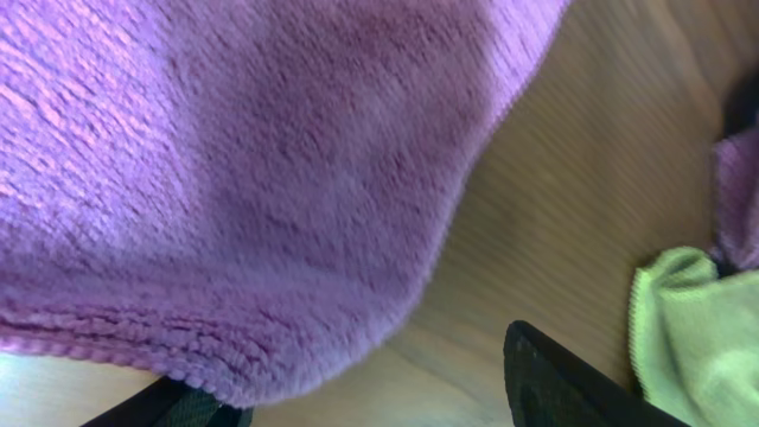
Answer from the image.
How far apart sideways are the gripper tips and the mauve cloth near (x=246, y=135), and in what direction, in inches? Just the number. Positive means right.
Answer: -1.3
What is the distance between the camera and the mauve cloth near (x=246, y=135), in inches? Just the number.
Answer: 3.9
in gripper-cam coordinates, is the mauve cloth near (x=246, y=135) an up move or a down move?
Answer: up
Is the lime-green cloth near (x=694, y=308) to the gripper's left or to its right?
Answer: right
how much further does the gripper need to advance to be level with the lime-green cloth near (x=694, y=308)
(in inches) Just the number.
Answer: 3.2
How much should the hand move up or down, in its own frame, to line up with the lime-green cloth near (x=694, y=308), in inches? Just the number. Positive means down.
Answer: 2.1
